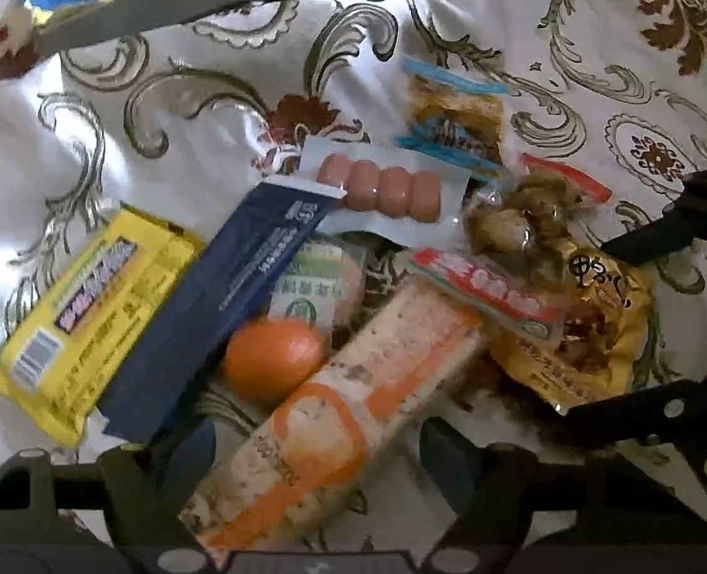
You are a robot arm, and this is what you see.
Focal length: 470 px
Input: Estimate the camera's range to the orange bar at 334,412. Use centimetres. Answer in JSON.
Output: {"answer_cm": 14.1}
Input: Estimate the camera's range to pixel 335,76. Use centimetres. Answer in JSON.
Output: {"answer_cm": 23.0}
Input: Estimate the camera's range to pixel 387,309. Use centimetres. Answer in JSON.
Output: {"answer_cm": 15.7}
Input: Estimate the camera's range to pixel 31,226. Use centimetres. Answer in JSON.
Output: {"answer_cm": 18.8}
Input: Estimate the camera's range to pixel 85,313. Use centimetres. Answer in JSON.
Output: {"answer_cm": 17.2}
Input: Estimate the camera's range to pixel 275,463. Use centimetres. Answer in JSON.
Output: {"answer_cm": 13.3}
